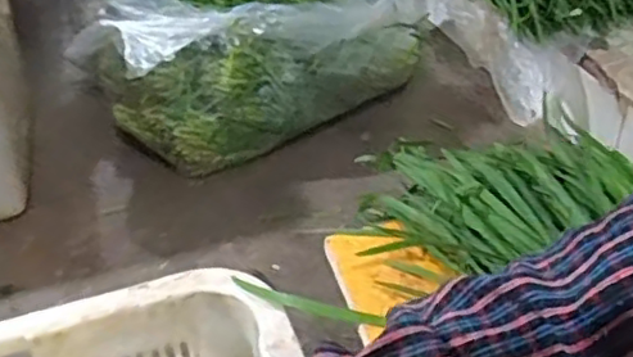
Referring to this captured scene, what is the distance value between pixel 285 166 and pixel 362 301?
0.791m

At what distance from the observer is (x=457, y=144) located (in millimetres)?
1405

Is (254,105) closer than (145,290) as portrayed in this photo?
No

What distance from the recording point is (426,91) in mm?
1511

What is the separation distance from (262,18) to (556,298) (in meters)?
0.963

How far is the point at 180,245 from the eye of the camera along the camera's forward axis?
3.938 ft

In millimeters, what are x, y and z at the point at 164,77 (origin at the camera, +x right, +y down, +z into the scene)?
(-237, -162, 1232)

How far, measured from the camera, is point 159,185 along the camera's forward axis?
4.428ft

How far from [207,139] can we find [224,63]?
0.439 ft

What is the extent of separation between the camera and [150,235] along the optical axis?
4.000 ft

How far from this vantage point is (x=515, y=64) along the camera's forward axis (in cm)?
135.7

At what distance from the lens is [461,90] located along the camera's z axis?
156.6 cm

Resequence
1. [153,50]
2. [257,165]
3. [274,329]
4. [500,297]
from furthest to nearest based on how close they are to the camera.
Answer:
1. [257,165]
2. [153,50]
3. [274,329]
4. [500,297]

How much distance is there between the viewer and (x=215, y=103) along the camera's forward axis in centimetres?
122.1

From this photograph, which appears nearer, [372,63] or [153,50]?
[153,50]

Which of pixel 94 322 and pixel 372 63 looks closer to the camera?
pixel 94 322

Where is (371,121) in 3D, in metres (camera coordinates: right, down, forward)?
(0.107, -0.111, 1.436)

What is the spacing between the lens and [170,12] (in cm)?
121.4

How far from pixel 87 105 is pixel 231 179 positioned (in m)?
0.510

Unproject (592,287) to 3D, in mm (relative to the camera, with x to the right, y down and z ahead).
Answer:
(118, 47, 308)

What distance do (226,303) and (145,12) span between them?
745 millimetres

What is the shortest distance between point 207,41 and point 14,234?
41.8 cm

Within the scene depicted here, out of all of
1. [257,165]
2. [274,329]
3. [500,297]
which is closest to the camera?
[500,297]
